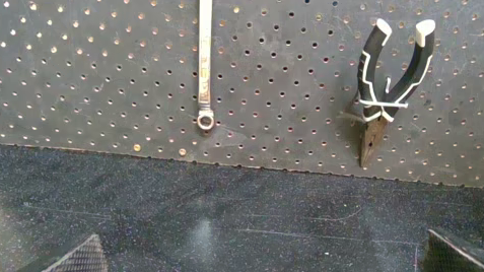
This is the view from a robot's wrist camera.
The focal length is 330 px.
<question>Work out how far left or right the pegboard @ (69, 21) is from the claw. Report lengths in cm.</question>
<answer>Probably 19.6cm to the left.</answer>
<question>Does the direction the gripper faces take it within 4.9cm of the slim silver wrench? Answer yes or no.</question>
<answer>no</answer>
<question>What's the forward offset of the pegboard from the fingertips along the tool axis, in cm?</question>
<answer>Around 24.7cm forward.</answer>
